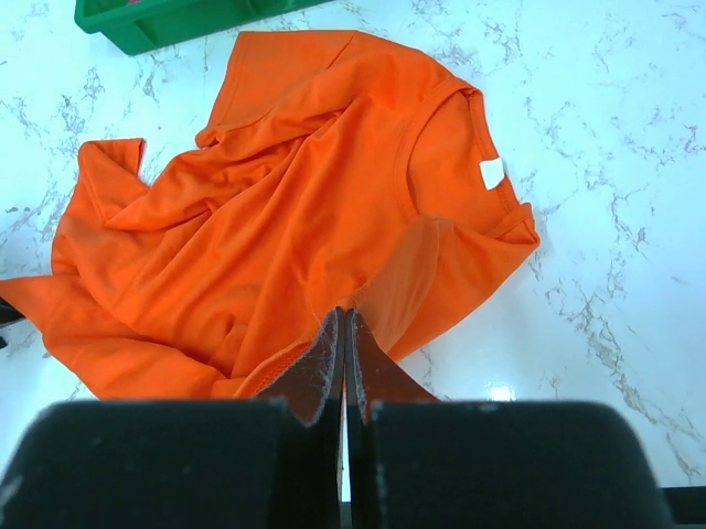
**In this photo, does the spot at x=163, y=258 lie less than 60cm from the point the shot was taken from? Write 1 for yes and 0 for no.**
1

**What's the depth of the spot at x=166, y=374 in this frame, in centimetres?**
33.9cm

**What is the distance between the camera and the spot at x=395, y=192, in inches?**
14.7in

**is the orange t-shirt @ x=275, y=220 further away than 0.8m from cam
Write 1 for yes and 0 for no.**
0

